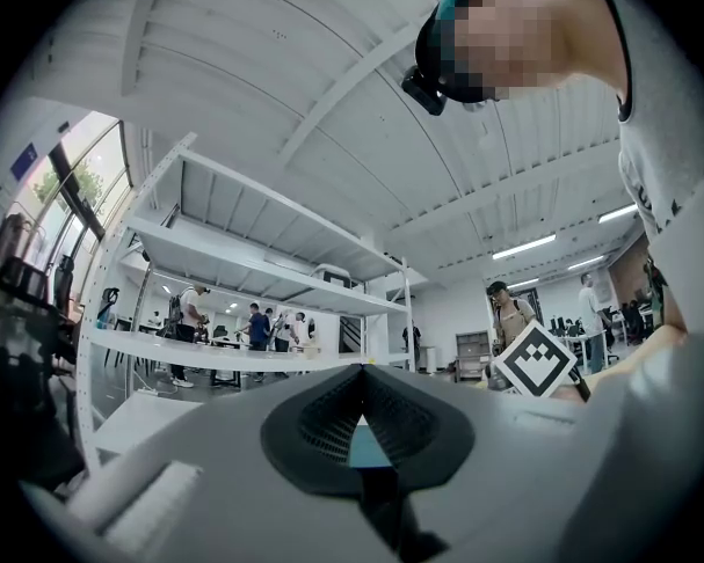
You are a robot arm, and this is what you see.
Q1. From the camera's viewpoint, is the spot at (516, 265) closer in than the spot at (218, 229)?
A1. No

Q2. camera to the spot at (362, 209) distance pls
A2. That's 229cm.

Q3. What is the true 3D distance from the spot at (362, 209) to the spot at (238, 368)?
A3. Just about 225cm.

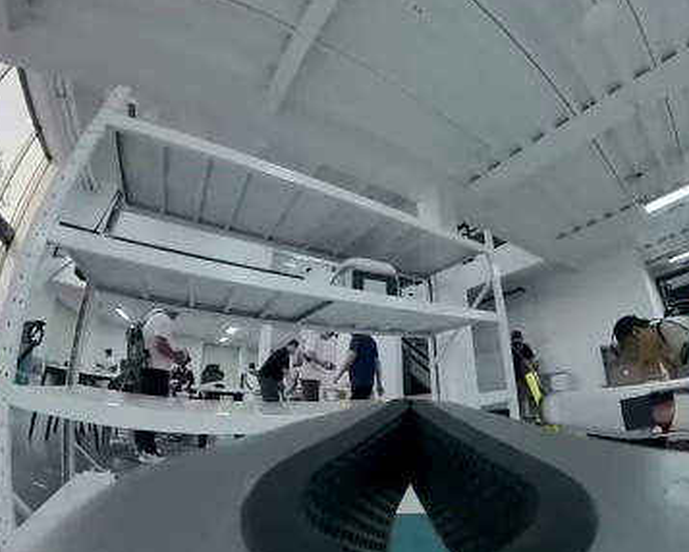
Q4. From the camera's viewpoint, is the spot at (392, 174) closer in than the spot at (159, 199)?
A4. No

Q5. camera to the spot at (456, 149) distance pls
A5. That's 211cm.

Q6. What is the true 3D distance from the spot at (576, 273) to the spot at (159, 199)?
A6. Just about 552cm.

